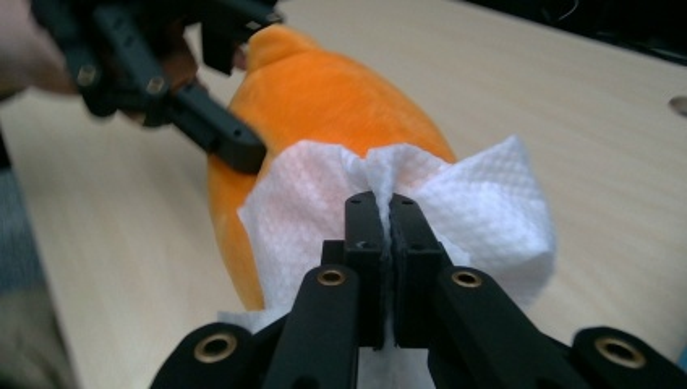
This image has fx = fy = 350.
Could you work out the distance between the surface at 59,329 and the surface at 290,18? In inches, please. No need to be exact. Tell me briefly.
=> 19in or so.
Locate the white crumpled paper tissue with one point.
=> 477,211
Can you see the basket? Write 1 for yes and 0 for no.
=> 0
